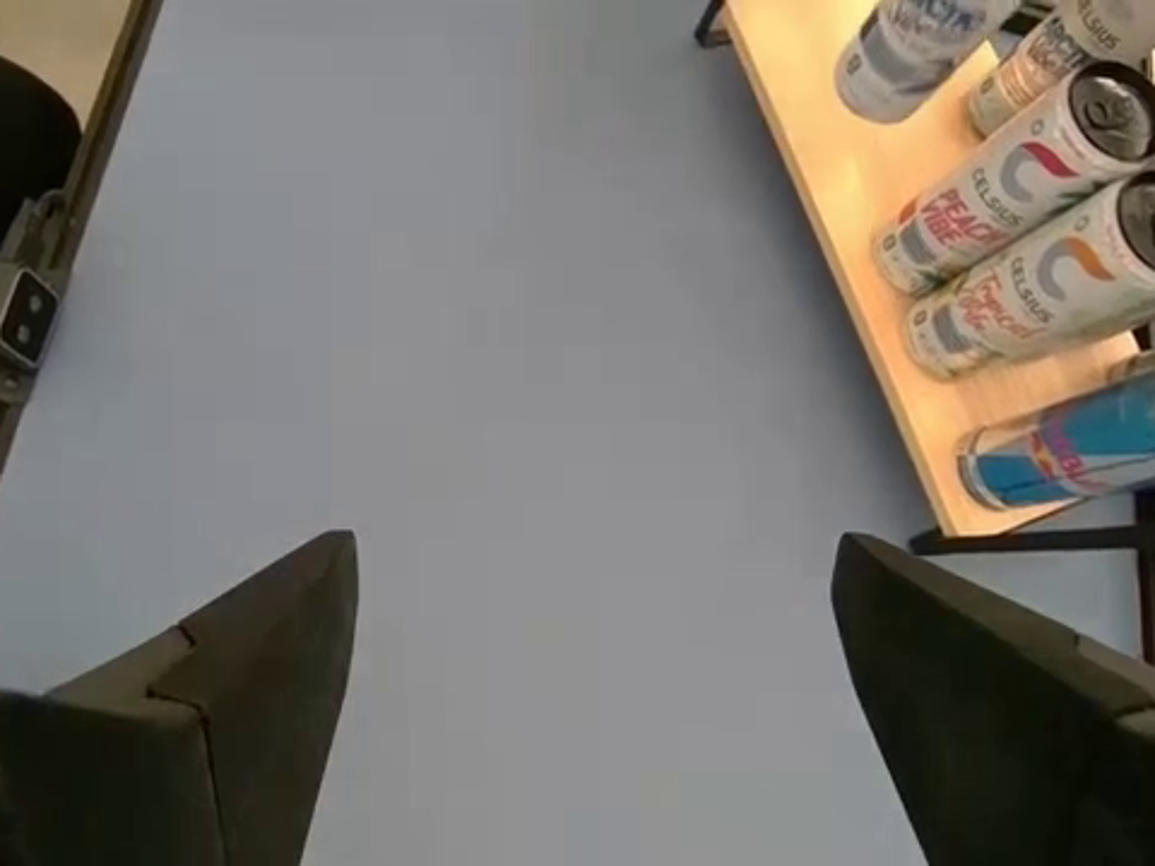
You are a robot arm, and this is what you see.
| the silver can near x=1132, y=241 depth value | 347 mm |
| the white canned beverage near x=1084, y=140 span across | 50 mm |
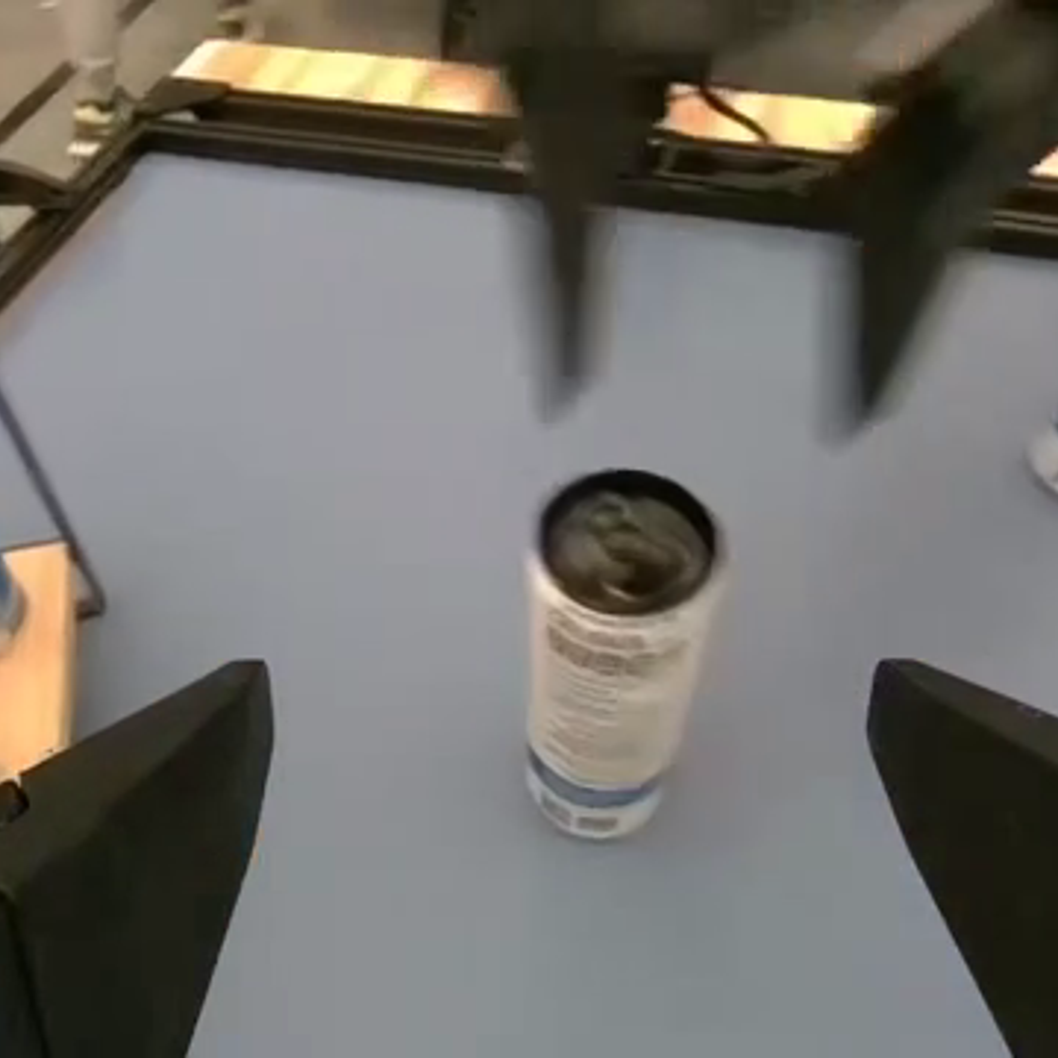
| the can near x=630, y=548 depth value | 276 mm |
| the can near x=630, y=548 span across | 52 mm |
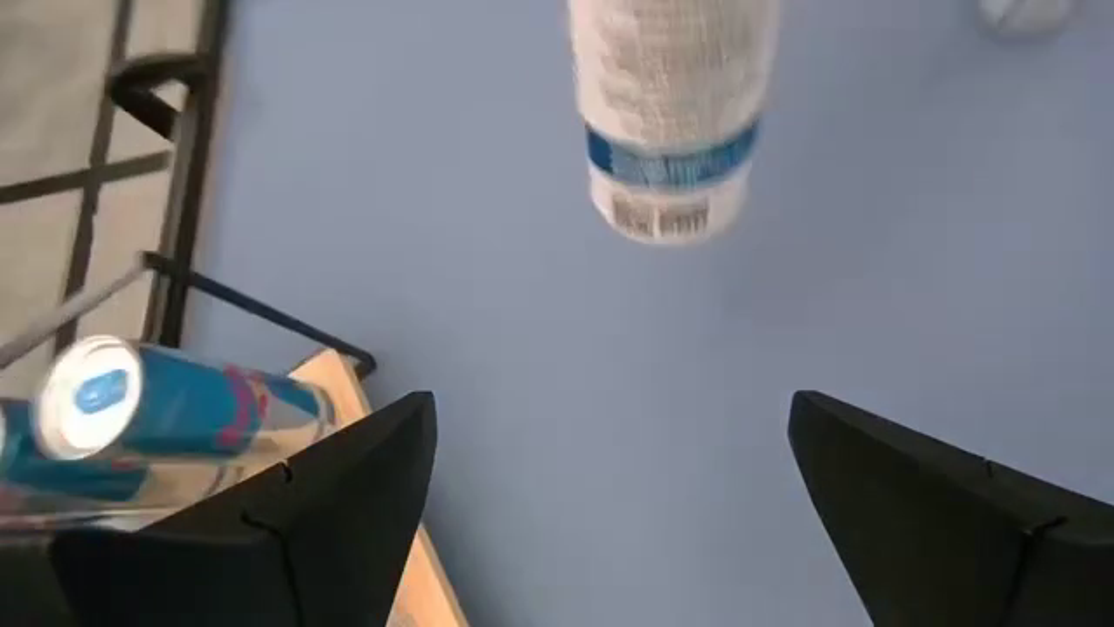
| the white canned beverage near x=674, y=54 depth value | 152 mm |
